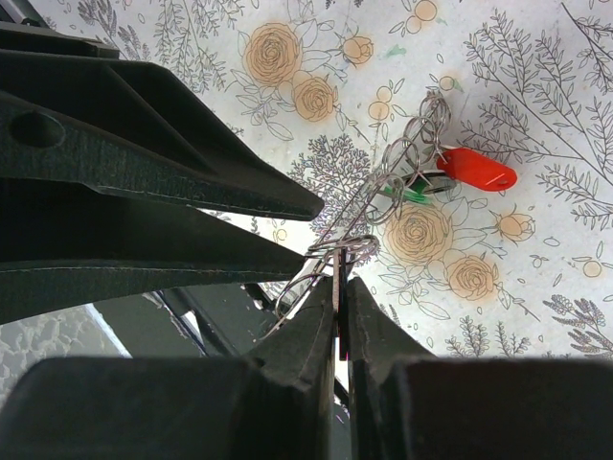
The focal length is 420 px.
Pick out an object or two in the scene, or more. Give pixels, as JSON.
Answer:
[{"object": "ring chain", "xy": [401, 154]}]

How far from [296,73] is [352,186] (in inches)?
3.17

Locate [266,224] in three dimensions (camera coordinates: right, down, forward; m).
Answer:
(-0.026, -0.004, 0.286)

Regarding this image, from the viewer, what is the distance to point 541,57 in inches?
8.34

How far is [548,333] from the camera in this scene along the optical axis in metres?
0.226

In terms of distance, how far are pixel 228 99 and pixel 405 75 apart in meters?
0.120

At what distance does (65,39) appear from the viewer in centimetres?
13.8

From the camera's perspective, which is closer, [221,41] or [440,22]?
[440,22]

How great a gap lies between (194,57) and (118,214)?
0.186 metres

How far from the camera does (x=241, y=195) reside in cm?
12.5

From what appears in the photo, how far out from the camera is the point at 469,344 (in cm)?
24.4

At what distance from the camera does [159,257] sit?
130mm

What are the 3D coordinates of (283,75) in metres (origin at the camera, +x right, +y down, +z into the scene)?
(-0.014, -0.099, 0.269)

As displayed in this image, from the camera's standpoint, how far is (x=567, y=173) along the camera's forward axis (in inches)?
8.39

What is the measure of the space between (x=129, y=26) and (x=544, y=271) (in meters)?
0.323

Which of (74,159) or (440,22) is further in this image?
(440,22)

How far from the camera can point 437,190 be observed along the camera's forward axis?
23.3 centimetres

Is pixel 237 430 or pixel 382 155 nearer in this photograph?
pixel 237 430
